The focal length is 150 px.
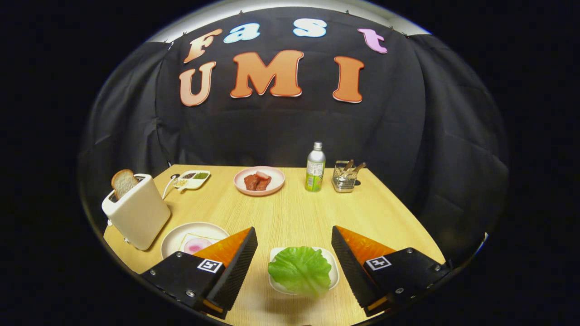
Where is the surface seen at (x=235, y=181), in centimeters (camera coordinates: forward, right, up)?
(55.5, -23.1, -5.5)

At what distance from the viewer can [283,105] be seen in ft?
2.222

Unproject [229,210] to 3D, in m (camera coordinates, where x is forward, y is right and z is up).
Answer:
(0.420, -0.204, -0.150)

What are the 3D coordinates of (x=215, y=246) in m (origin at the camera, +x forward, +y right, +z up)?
(0.094, -0.065, -0.074)

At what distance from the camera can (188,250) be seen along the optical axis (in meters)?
0.218

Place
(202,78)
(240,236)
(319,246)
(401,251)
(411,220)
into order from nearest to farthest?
(401,251) → (240,236) → (319,246) → (411,220) → (202,78)

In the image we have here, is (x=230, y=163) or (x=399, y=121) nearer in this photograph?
(x=399, y=121)

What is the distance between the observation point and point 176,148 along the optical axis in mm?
880

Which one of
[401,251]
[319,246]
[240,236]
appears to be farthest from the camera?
[319,246]

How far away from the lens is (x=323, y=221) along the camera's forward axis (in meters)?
0.395

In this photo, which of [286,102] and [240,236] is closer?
[240,236]

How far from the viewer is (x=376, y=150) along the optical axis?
0.759 m

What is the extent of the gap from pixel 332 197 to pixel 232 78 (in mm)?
822

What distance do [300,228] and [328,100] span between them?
654 millimetres

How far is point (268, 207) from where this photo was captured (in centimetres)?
45.6

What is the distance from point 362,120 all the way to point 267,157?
57.3 cm

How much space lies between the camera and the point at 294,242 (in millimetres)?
324

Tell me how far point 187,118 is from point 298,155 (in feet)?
2.604

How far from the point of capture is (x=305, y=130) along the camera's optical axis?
2.416 feet

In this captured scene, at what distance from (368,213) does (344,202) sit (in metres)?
0.097

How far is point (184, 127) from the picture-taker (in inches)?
30.98

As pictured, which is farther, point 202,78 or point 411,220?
point 202,78

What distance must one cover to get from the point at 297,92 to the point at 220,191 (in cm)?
61.6
